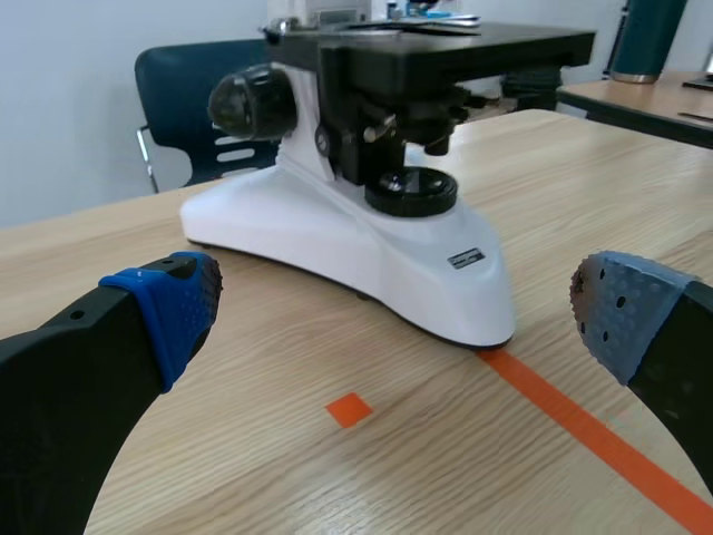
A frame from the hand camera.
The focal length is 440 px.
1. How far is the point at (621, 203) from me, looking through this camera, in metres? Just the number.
0.47
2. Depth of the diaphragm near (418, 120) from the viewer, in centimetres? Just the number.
25
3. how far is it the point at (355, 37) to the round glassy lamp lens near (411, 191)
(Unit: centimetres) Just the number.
10
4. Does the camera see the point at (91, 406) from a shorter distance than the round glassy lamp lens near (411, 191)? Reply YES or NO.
YES
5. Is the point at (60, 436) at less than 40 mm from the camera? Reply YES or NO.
NO
